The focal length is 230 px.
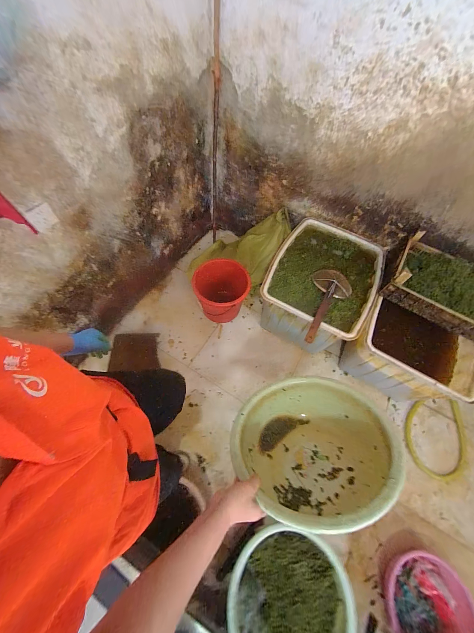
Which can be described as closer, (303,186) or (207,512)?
(207,512)

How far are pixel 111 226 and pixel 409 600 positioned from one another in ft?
6.869

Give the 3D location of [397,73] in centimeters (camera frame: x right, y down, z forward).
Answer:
(64.5, -97.4, 92.9)

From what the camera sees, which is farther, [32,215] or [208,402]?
[208,402]

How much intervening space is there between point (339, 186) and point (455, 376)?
46.98 inches

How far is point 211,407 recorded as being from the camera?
1.372 metres

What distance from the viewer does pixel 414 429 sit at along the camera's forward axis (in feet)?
4.407

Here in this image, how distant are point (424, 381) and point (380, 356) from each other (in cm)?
23.8

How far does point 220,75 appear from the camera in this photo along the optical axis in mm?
1183

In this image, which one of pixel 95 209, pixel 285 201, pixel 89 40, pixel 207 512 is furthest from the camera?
pixel 285 201

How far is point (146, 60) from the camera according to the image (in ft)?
2.990

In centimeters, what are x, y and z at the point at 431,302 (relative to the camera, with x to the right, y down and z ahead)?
(95.9, -6.9, 114.2)

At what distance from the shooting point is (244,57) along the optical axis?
1105 millimetres

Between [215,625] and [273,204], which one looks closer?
[215,625]

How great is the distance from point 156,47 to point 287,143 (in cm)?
73.0

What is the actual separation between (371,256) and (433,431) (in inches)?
42.35

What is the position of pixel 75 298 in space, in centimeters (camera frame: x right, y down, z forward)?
(-84.1, -9.3, 120.5)

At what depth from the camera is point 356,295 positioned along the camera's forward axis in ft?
4.265

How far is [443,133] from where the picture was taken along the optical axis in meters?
0.960

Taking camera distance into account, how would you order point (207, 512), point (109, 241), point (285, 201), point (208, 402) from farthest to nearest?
point (285, 201) → point (208, 402) → point (109, 241) → point (207, 512)

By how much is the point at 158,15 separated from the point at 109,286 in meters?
1.173

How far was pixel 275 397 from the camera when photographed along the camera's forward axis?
732 millimetres

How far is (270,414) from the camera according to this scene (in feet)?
2.367
